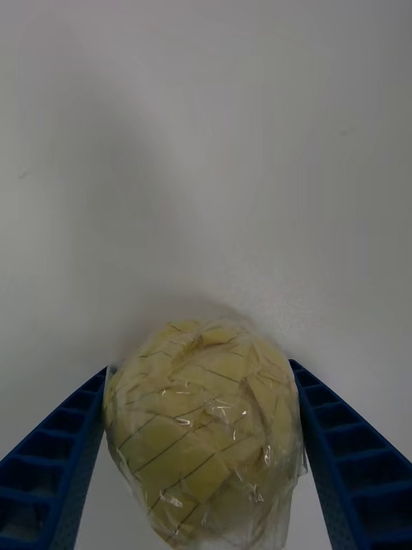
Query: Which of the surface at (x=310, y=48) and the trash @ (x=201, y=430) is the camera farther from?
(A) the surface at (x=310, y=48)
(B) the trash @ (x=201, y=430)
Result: A
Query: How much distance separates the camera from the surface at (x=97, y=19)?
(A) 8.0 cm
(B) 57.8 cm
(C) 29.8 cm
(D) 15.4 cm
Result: D
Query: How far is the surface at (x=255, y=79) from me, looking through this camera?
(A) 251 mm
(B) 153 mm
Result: B
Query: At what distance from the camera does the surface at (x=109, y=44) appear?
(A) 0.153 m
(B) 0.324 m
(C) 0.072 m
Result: A
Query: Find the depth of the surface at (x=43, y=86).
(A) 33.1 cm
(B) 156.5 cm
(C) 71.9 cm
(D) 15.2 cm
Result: D
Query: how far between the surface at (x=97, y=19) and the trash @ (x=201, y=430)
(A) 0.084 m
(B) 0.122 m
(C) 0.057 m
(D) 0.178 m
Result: D
